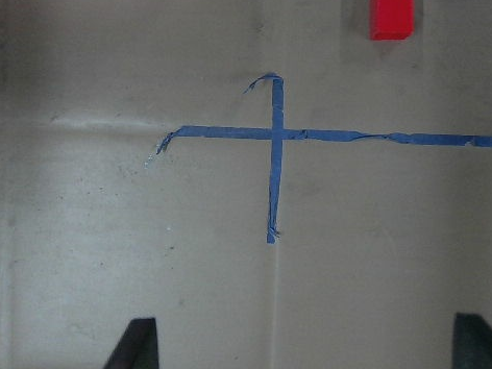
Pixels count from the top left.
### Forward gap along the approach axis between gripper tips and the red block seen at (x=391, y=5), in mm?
272 millimetres

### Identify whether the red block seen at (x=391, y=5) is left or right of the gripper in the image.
right

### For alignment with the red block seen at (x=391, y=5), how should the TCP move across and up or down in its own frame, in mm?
right 93 millimetres; up 154 millimetres

